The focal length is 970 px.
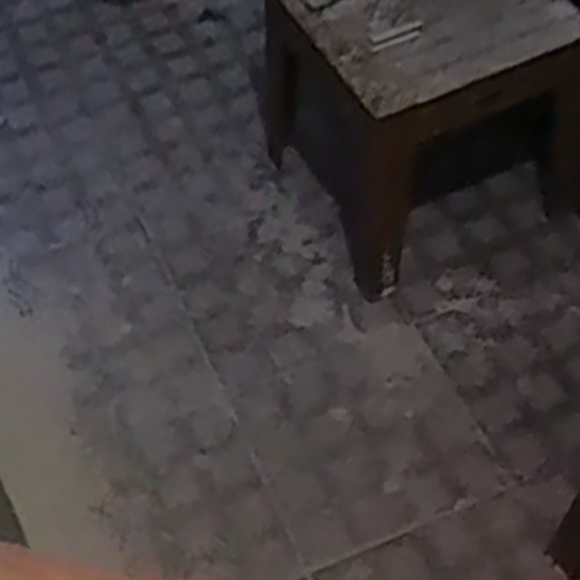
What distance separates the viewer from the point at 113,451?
68.11 inches

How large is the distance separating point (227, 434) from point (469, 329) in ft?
1.635

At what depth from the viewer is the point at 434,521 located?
5.312 feet

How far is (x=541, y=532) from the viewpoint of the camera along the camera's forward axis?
5.281ft

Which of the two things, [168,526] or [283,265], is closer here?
[168,526]

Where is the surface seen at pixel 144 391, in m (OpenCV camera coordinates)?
(-0.269, 0.188, 1.783)

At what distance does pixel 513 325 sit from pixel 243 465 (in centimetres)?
58.0

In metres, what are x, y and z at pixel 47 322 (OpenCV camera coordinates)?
(-0.465, 0.064, 1.870)

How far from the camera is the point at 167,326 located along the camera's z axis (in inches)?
72.74

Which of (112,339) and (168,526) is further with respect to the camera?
(112,339)

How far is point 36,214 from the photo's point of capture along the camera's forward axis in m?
2.042

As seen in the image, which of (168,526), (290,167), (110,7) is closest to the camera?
(168,526)

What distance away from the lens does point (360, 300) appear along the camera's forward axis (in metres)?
1.874

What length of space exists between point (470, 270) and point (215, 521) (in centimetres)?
67.8

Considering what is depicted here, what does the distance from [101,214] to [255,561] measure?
824mm

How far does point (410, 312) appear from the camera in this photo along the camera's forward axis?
73.26 inches

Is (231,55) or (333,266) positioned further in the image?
(231,55)

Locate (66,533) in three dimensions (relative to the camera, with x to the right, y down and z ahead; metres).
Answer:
(-0.386, 0.420, 1.640)

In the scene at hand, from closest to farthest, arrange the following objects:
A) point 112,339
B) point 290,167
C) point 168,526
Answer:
point 168,526
point 112,339
point 290,167

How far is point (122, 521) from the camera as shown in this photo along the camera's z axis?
1669mm

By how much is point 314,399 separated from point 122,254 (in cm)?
52.5

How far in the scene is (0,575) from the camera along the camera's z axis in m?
0.210

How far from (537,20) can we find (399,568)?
906 millimetres
